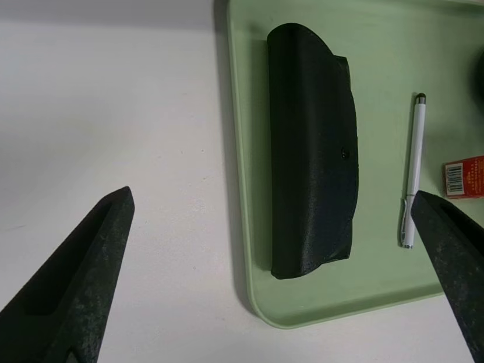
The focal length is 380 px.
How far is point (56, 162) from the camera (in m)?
0.24
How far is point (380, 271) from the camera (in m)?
0.33
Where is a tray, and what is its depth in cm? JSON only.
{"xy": [412, 42], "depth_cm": 33.6}
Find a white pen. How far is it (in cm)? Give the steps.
Pixel: (420, 108)
Edges: (406, 247), (420, 93)
Size in pixels = √((420 - 406)² + (247 - 93)²) = 155 px
Actual size ≈ 13.8 cm
Depth = focal length · actual size / size in pixels = 380 · 13.8 / 155 = 33.8 cm
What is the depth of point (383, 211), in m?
0.33
